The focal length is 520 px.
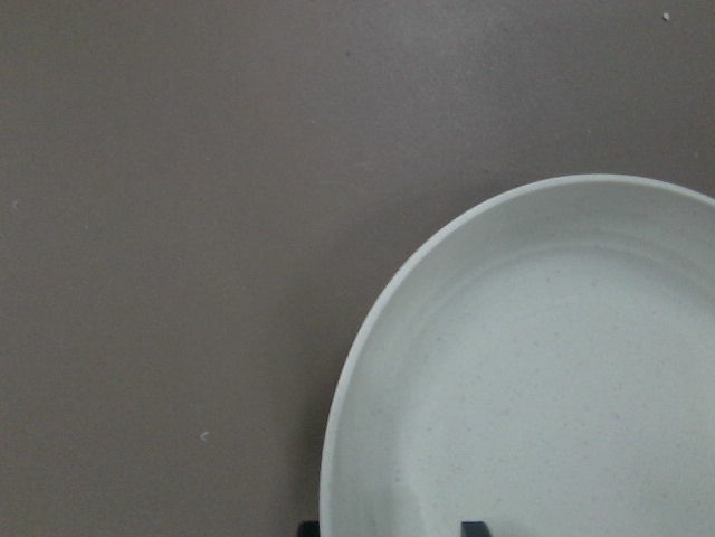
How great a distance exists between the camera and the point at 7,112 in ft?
0.577

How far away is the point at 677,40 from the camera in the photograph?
0.750 feet

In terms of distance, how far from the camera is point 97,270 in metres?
0.169

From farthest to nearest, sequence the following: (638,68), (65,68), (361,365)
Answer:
(638,68)
(65,68)
(361,365)

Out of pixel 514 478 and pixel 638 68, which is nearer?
pixel 514 478

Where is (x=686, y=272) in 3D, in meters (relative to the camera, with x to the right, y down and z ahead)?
(0.118, 0.000, 0.186)

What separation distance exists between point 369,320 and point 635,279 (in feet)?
0.330

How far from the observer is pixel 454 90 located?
205 mm

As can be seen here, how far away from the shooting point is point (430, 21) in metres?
0.211

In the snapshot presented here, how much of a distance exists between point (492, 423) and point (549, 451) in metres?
0.021

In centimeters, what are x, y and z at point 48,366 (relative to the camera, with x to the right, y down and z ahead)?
(-9.6, 2.9, 16.1)

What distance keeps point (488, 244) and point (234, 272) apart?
87 mm

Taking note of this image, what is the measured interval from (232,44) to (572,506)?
0.661ft

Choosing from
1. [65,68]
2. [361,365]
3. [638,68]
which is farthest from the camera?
[638,68]

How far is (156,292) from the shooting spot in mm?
171

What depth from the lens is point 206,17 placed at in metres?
0.196

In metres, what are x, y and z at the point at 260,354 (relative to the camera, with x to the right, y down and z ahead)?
(-0.032, 0.027, 0.171)

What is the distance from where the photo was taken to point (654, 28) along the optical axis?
228 millimetres

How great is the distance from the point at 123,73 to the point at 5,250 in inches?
2.87

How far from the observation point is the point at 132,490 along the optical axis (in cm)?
15.7

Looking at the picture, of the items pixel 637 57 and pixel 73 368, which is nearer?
pixel 73 368

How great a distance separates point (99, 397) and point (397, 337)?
9.5cm
